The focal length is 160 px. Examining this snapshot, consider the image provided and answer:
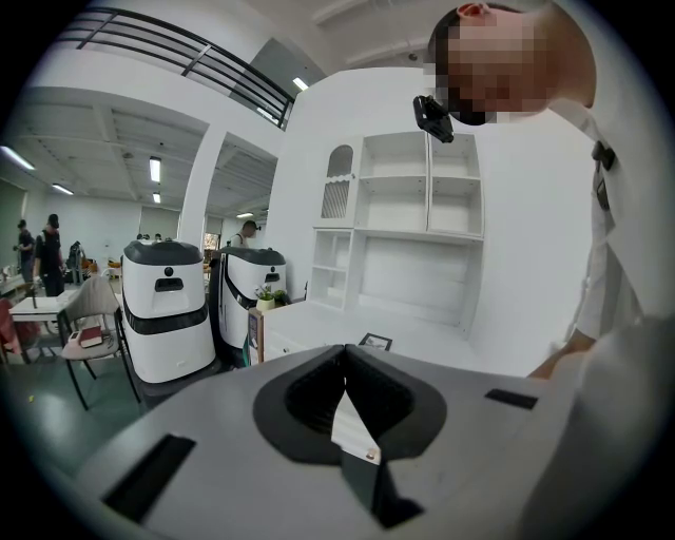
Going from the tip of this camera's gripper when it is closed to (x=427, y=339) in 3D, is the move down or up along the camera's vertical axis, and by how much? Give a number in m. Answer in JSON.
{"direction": "down", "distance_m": 0.283}

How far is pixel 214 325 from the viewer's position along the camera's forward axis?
1.21m

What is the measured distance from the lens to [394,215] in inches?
40.90

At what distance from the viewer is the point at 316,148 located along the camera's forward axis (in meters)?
1.46

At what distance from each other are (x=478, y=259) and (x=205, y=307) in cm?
164.9

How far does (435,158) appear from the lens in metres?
0.88

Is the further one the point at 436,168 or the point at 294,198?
the point at 294,198

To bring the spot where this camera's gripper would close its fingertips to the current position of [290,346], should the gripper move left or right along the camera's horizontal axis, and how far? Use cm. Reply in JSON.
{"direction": "left", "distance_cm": 24.2}

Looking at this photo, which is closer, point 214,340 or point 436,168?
point 436,168

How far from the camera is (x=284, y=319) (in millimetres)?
747

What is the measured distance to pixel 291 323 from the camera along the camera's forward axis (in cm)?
71.7

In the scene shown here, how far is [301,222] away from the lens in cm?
155.7

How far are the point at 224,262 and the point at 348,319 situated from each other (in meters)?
1.11

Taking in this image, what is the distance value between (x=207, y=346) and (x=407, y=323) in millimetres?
1322

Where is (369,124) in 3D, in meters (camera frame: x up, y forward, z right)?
(1.304, 1.141, 0.260)

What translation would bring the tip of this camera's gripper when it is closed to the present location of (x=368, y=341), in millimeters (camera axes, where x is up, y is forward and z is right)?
(-238, 490, 103)

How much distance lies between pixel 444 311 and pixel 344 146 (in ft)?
4.17

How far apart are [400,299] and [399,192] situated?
73.3 cm

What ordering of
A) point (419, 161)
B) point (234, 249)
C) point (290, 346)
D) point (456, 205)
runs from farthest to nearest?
point (234, 249), point (419, 161), point (456, 205), point (290, 346)

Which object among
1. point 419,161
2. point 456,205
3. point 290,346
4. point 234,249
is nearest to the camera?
point 290,346

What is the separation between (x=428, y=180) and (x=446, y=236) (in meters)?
0.31

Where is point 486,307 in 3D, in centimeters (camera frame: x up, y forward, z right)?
(-17.9, 56.9, 66.8)

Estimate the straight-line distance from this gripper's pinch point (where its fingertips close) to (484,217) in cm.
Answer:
89.8

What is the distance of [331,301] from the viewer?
43.78 inches

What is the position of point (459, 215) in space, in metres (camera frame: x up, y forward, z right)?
(0.335, 0.843, 0.746)

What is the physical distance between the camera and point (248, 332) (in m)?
0.97

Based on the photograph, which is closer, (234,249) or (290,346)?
(290,346)
